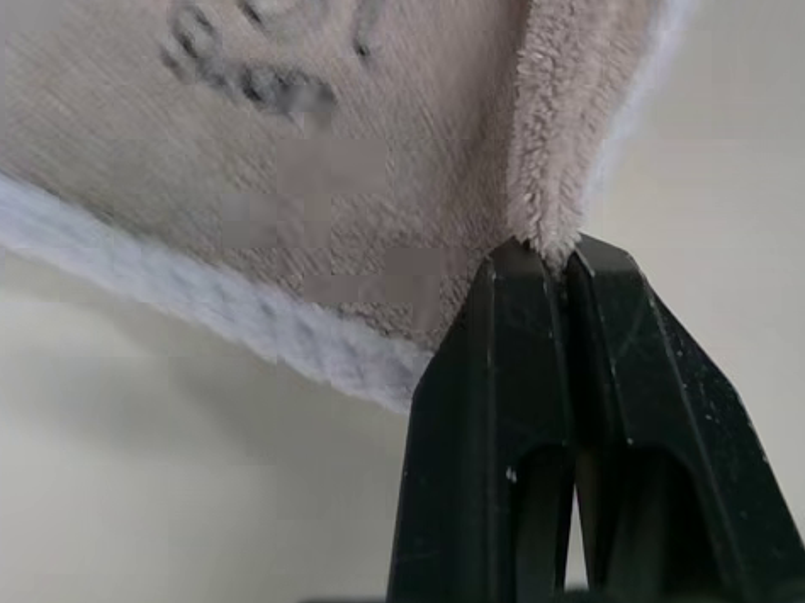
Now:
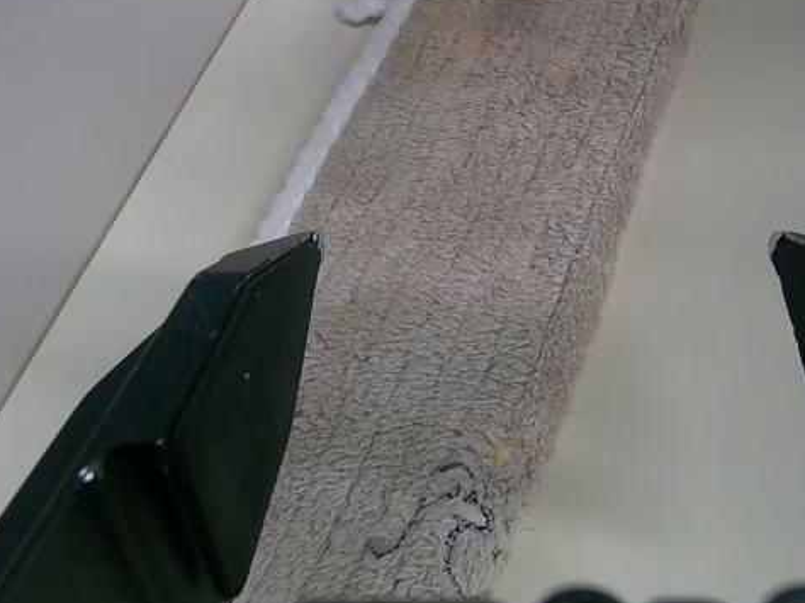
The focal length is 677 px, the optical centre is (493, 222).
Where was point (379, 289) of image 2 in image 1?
out of view
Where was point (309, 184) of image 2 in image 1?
out of view
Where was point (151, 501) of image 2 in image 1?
on the gripper
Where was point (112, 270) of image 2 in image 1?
out of view
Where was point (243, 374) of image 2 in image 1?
on the gripper
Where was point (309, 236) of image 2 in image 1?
on the gripper
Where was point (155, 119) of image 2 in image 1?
out of view
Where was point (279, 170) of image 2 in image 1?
out of view
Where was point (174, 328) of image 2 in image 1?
on the gripper
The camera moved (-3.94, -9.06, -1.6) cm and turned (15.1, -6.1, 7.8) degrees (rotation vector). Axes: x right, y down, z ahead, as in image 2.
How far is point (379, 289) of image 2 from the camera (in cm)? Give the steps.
Same point in image 1: out of view, so can't triangulate
Depth ≈ 19.3 cm
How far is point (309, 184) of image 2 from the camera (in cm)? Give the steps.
Same point in image 1: out of view, so can't triangulate
Depth ≈ 21.7 cm
